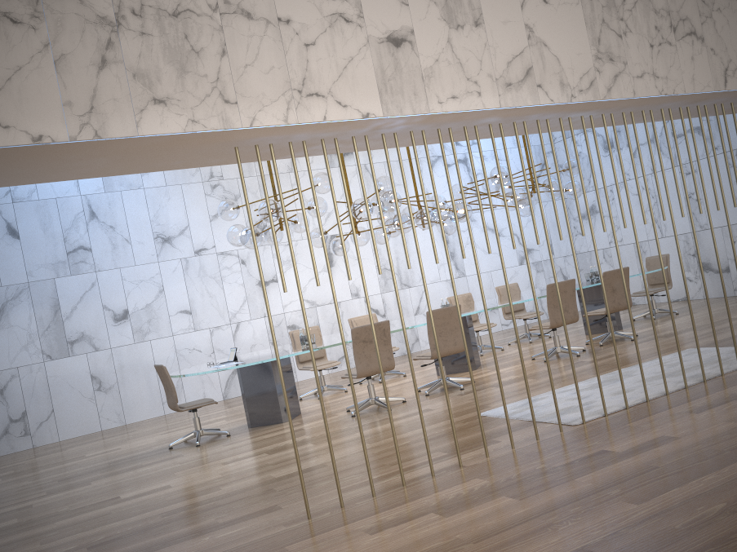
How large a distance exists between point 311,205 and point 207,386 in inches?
167

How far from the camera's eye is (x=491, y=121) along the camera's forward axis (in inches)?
227

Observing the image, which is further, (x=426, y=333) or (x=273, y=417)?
(x=426, y=333)

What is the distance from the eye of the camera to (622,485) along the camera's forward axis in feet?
13.6

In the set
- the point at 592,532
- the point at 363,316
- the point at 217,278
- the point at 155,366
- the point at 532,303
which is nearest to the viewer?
the point at 592,532

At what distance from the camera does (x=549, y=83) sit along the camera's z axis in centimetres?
558

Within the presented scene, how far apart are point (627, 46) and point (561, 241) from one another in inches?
403

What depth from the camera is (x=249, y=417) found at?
8747mm

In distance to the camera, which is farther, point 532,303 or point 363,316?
point 532,303

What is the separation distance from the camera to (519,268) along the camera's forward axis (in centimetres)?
1536

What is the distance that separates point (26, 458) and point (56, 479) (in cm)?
248

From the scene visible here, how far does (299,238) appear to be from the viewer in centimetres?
1316

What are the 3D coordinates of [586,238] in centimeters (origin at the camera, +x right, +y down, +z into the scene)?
(472, -81, 1577)

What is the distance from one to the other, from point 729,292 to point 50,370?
11536 mm

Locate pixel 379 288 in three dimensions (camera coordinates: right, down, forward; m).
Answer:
(0.20, 0.23, 13.80)

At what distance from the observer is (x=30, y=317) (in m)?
11.0

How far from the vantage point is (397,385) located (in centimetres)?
999

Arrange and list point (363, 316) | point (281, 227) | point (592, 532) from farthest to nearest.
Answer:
point (363, 316), point (281, 227), point (592, 532)

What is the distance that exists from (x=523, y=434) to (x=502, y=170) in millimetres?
5076

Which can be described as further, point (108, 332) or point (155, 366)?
point (108, 332)

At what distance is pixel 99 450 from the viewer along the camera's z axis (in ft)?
30.6

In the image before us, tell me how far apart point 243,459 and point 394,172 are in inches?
330

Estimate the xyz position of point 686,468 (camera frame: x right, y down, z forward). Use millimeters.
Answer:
(1849, 1120, 4216)
